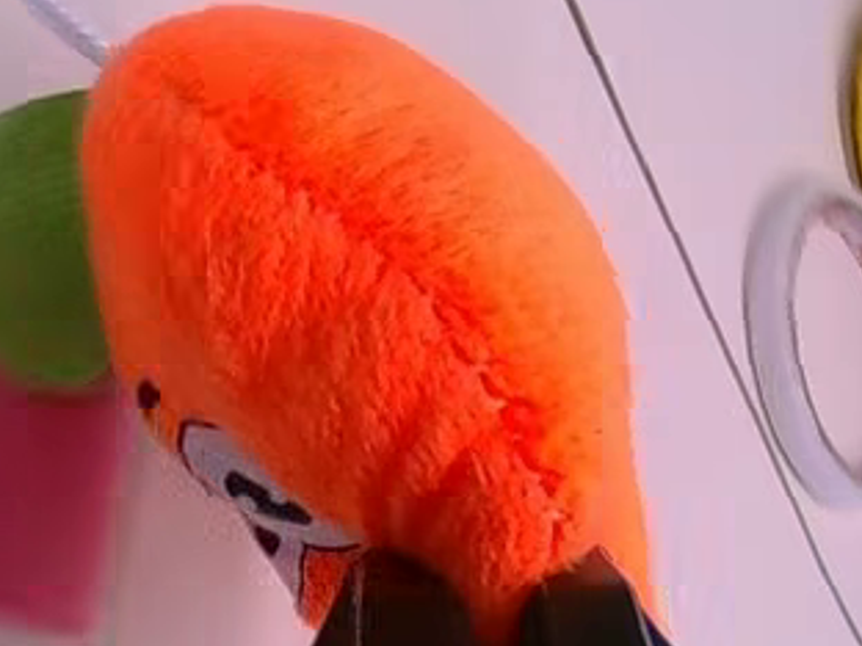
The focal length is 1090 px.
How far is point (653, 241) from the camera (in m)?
0.292
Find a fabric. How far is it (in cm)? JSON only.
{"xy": [355, 280], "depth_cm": 8.0}
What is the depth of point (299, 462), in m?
0.084
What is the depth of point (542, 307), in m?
0.081
